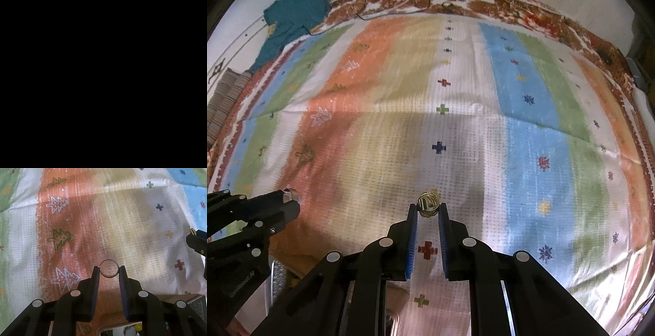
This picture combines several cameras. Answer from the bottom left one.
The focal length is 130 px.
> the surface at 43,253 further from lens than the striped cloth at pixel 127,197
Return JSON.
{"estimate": false}
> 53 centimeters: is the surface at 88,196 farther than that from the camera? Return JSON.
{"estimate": false}
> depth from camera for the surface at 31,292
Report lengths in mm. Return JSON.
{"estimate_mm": 168}
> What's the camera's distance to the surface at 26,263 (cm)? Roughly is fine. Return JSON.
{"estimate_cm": 18}
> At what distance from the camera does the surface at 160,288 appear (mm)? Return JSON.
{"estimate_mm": 185}
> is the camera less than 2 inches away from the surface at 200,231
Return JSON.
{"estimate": false}
